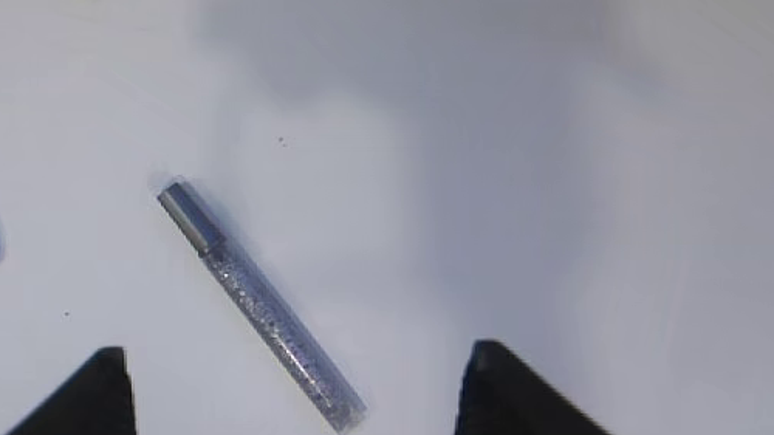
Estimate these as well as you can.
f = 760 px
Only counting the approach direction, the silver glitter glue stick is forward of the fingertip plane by 17 cm.
